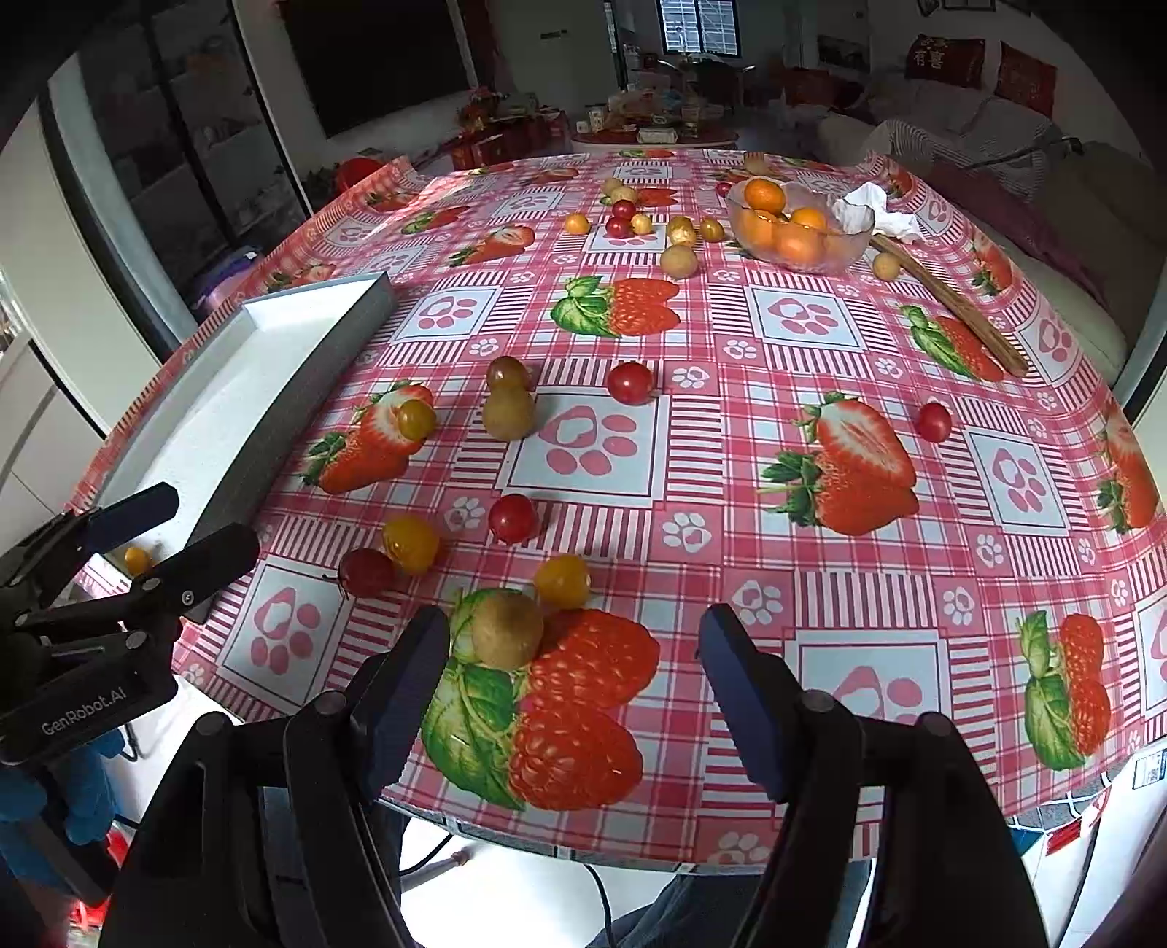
(1) If the image is turned a quarter turn counterclockwise, does the orange fruit at (764, 195) end up higher or lower than the brown kiwi-like fruit at (508, 413)?
Solution: higher
(2) A shout from the camera bounces off each object. Which of the yellow tomato at (561, 580) or the orange fruit at (764, 195) sends its echo back quicker?
Solution: the yellow tomato
(3) Suppose someone mistakenly exchanged the positions of the brown kiwi-like fruit at (508, 413) and the orange fruit at (764, 195). Would the orange fruit at (764, 195) end up on the right or left of the brown kiwi-like fruit at (508, 413) from this camera's view?
Solution: left
(4) Of the orange fruit at (764, 195) and the yellow tomato at (561, 580), is the orange fruit at (764, 195) the one that isn't nearer the camera?
Solution: yes
